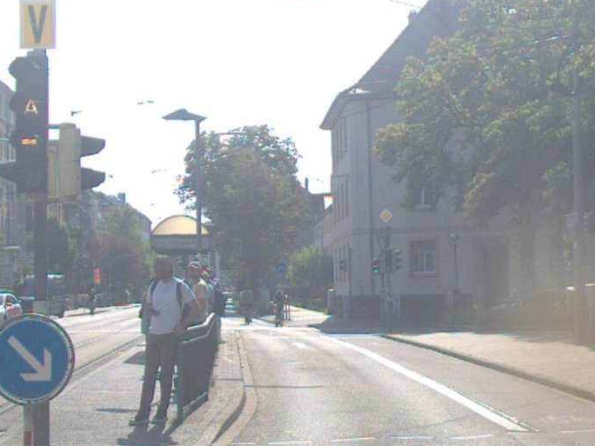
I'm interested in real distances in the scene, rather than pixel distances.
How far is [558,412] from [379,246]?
145 feet

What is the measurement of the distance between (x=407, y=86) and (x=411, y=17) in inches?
781

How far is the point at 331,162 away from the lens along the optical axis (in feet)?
258

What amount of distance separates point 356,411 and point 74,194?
7.26 meters

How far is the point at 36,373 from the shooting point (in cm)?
1080

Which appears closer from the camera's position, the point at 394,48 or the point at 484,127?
the point at 484,127

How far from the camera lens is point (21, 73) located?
38.4 feet

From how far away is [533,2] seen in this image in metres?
48.2

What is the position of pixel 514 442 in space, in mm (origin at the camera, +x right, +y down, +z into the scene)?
(2266, 2183, 14493)

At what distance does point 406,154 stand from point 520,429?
1743 inches

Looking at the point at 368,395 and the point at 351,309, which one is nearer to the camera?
the point at 368,395

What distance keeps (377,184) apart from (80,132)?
55732 millimetres

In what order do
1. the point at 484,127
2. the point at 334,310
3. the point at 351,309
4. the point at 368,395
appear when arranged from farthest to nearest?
1. the point at 334,310
2. the point at 351,309
3. the point at 484,127
4. the point at 368,395

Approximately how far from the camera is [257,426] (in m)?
16.4

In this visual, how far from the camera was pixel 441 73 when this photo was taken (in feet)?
187

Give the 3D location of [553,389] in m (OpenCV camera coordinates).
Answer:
(4.00, 2.47, 21.65)

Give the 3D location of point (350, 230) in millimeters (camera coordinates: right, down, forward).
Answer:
(2583, 344, 67627)

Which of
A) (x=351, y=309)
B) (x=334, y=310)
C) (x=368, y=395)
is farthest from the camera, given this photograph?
(x=334, y=310)

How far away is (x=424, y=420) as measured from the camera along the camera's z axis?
1703 cm

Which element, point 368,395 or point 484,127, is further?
point 484,127

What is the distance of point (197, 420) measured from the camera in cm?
1583

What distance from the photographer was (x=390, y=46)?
69.7 m

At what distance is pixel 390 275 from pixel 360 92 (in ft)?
50.7
